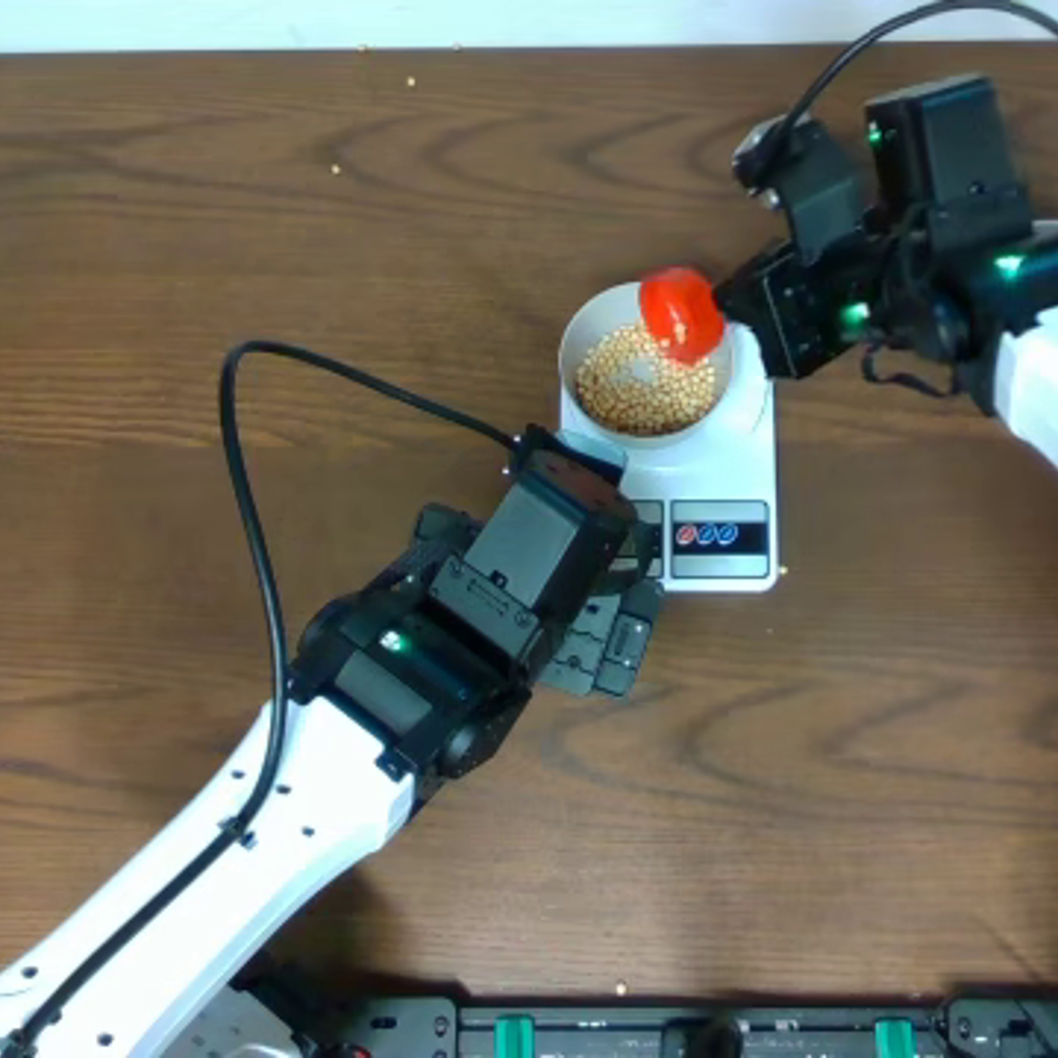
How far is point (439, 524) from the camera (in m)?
0.717
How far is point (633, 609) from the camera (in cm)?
71.5
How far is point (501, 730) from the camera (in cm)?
55.5
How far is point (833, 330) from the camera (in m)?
0.736
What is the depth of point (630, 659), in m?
0.715
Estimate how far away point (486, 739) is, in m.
0.541
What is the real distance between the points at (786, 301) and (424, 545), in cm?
23.6
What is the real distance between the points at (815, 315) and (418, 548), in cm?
25.1
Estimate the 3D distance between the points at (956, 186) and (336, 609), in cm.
34.6
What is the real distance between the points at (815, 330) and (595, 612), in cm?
20.3
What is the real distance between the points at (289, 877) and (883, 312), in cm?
41.4
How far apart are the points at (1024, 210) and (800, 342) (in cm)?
14.4
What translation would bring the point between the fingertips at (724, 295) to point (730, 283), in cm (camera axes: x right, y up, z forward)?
0.2, 0.4, -1.9
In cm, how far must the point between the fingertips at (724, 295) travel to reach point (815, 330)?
10.3
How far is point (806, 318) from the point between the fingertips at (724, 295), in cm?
10.3
